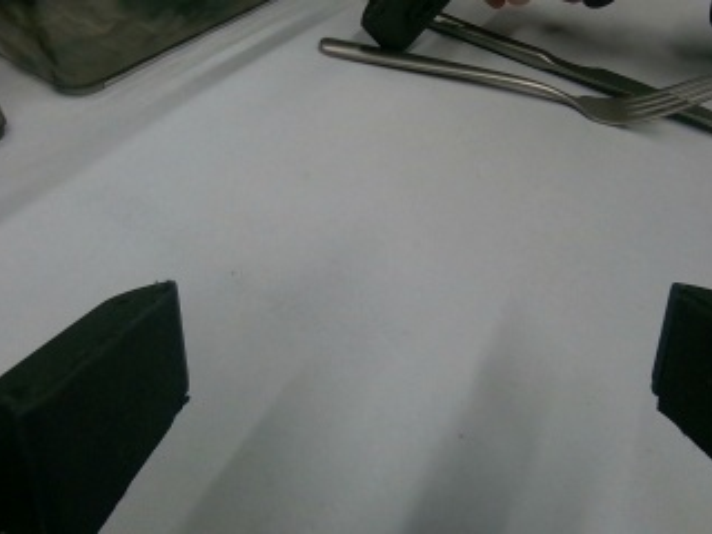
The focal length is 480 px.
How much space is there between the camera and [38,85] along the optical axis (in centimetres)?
19.2

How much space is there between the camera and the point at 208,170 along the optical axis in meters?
0.176

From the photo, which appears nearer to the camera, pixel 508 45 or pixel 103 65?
pixel 103 65

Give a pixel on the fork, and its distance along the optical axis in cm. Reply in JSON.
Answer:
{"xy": [528, 87], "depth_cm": 23.8}

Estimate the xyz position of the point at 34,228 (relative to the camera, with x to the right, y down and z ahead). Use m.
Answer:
(-0.098, -0.012, 0.151)

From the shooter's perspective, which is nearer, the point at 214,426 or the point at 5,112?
the point at 214,426

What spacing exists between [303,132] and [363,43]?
83mm

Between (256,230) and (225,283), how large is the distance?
0.023 meters

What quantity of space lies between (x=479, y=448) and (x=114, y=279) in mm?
113

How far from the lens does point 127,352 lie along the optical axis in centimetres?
7.1

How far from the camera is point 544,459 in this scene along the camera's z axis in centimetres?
12.6

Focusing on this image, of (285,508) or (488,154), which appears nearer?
(285,508)

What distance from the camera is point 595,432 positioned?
13.2cm

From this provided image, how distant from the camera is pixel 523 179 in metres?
0.197

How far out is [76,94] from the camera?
19.2 centimetres

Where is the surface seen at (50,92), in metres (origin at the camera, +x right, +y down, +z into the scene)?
(-0.118, -0.068, 0.191)

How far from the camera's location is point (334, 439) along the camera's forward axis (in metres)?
0.123

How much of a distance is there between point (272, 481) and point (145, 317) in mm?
60
